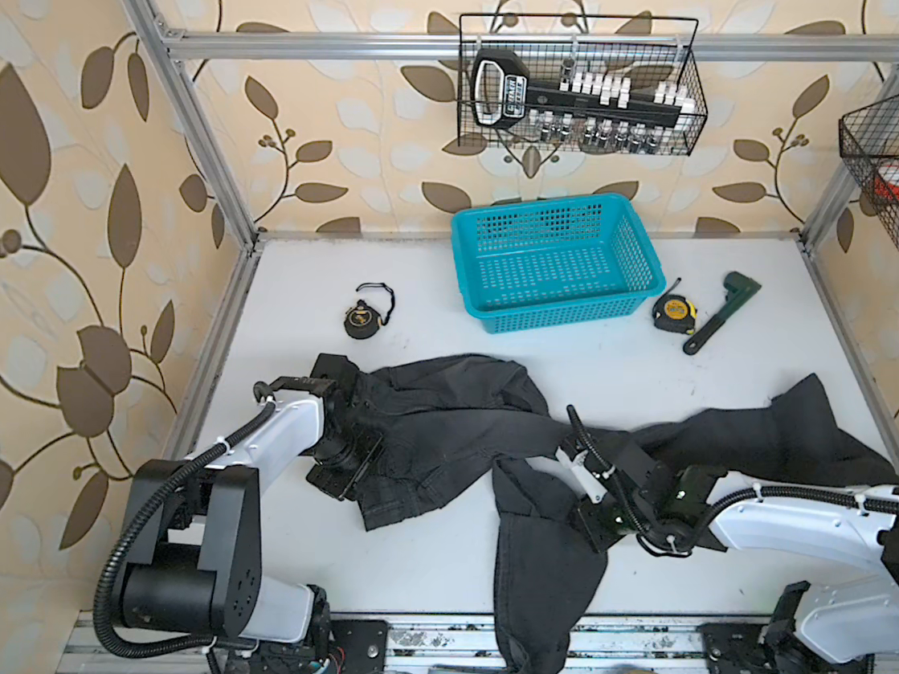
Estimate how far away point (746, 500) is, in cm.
57.8
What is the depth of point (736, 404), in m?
0.97
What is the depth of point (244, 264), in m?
1.25
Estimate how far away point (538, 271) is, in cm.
117.6
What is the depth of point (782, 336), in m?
1.07
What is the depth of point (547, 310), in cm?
101.9
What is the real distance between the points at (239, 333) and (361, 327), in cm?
23.8
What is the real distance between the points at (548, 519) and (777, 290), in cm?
64.2
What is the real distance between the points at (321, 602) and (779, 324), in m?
0.89
